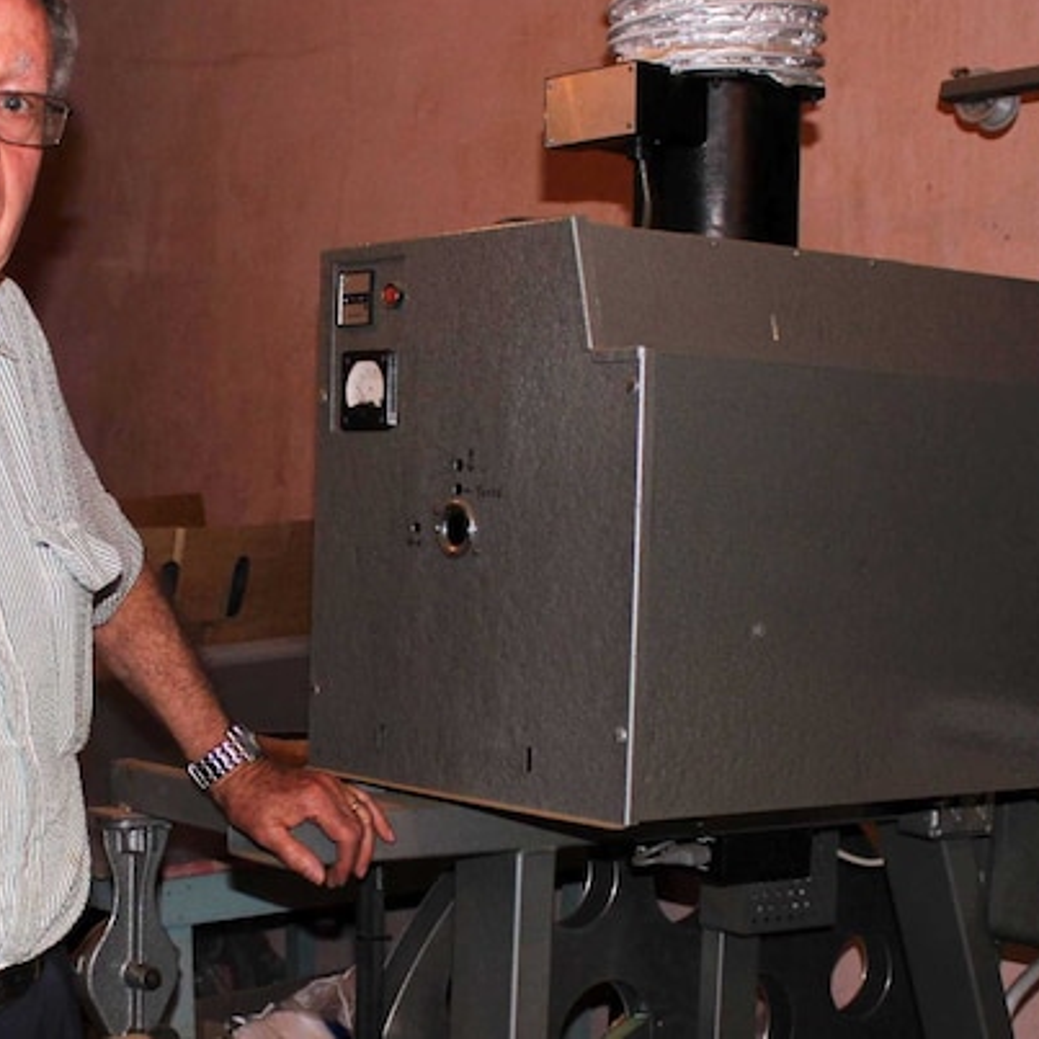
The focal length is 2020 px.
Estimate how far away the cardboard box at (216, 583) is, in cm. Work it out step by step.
Endpoints: (147, 561), (312, 561)
Physical size ≈ 27.1 cm
Apparent size = 312 - 147 = 165 px
Depth = focal length * physical size / apparent size = 2020 * 27.1 / 165 = 331.8 cm
